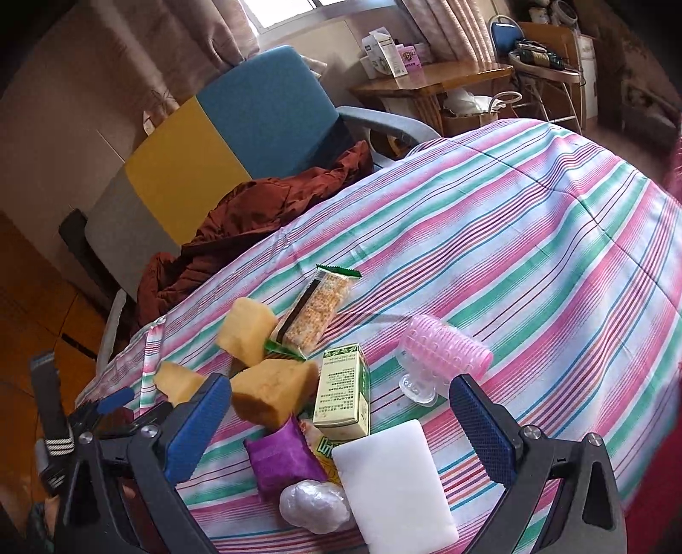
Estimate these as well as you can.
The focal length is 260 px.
From where this photo was taken, how far away is the point at 299,439? In centimeters, please.
Answer:
Approx. 16.8 cm.
Checking: how far is the point at 359,398 from my camera right now? In centimeters, please.
Answer:
Approx. 16.9 cm.
Estimate depth: the point at 376,390. In centimeters, please.
Answer:
Approx. 20.8 cm.
For this image, determine the depth of the point at 200,173. In centimeters, please.
Answer:
Approx. 73.7 cm.
I need to know which of the point at 534,185 and the point at 137,311 is farther from the camera.
Answer:
The point at 137,311.
